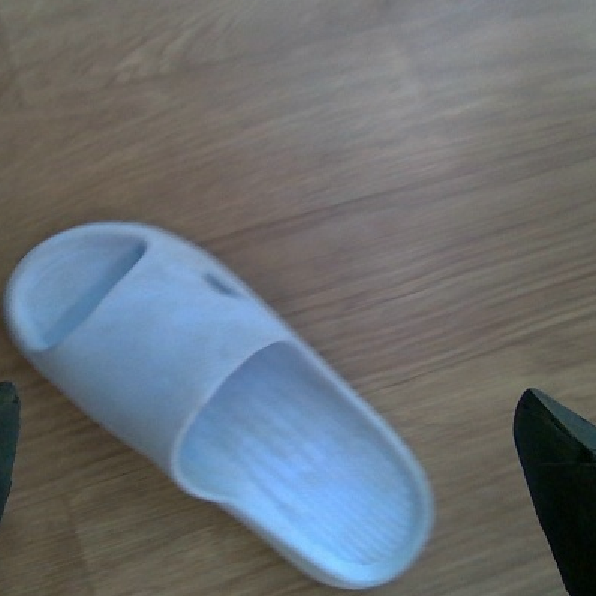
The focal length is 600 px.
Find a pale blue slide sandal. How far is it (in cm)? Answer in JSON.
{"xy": [146, 325], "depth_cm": 28.6}
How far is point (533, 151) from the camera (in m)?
0.418
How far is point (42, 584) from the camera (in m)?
0.298
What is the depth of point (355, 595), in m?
0.309
